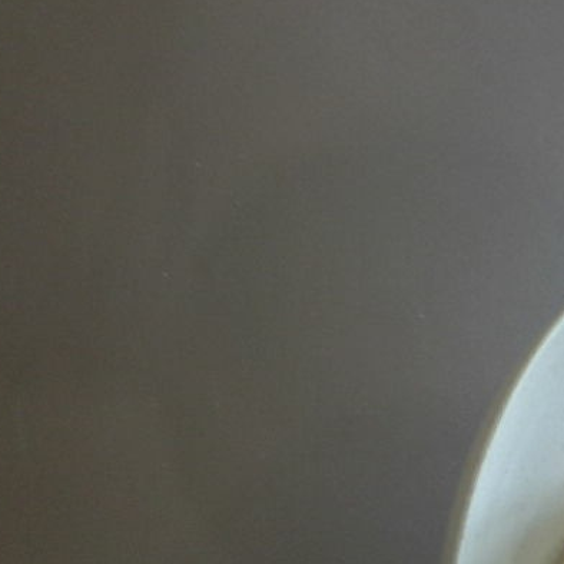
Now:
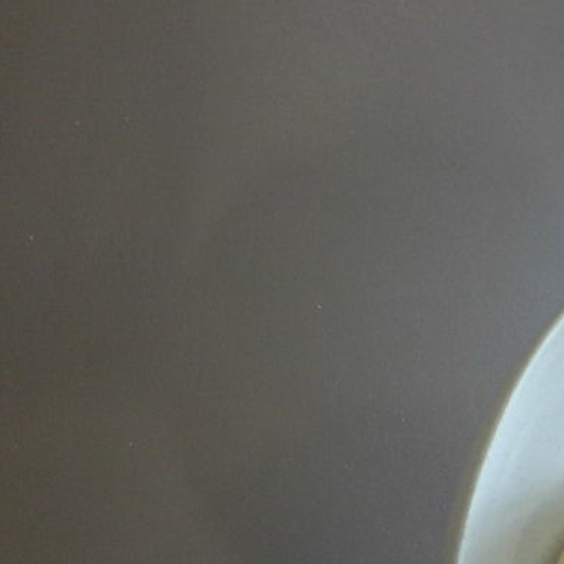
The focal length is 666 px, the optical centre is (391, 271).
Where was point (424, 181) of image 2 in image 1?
[512, 187]
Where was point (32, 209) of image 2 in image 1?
[166, 249]
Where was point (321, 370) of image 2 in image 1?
[431, 376]
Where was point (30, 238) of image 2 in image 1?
[167, 275]
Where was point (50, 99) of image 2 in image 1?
[172, 143]
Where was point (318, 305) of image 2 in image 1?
[424, 316]
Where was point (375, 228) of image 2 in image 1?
[470, 237]
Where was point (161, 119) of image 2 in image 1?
[270, 152]
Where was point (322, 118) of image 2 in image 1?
[415, 135]
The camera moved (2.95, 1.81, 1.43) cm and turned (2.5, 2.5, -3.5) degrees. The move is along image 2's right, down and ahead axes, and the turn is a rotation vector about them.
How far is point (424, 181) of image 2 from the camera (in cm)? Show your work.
Same point in image 1: (512, 187)
Lens distortion: small
Corrected for the turn = (512, 187) rotated by (-2.5, -2.5, 3.5) degrees = (486, 223)
Disparity in x = 486 − 424 = 62 px
Pixels from centre = 486 − 391 = 95 px
Depth = (focal length × move right − pixels from centre × move ahead) ÷ disparity = (666 × 2.95 − 95 × 1.43) ÷ 62 = (1964.7 − 135.85) ÷ 62 = 1828.85 ÷ 62 = 29.5 cm
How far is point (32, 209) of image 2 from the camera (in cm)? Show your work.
Same point in image 1: (166, 249)
Lens distortion: small
Corrected for the turn = (166, 249) rotated by (-2.5, -2.5, 3.5) degrees = (134, 263)
Disparity in x = 134 − 32 = 102 px
Pixels from centre = 134 − 391 = -257 px
Depth = (focal length × move right − pixels from centre × move ahead) ÷ disparity = (666 × 2.95 − (-257) × 1.43) ÷ 102 = (1964.7 − (-367.51)) ÷ 102 = 2332.21 ÷ 102 = 22.9 cm
